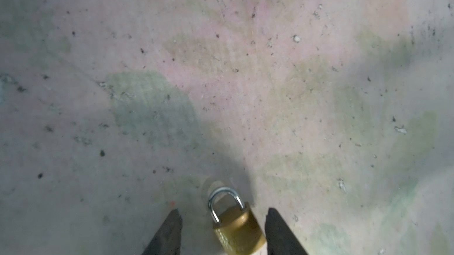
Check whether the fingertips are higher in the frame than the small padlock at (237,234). yes
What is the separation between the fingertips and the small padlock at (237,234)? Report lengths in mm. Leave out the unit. 12
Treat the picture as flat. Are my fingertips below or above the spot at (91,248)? above
